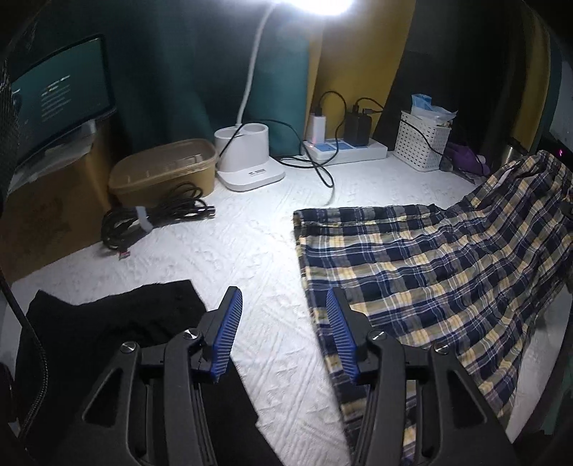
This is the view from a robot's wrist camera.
excess range of point <371, 66> relative to point <287, 335> (m) = 0.135
depth gap point <297, 95> vs point <337, 270> (m) = 0.081
point <415, 157> range from camera (m) = 0.402
spatial distance point <415, 157> to point <252, 339> (m) = 0.472
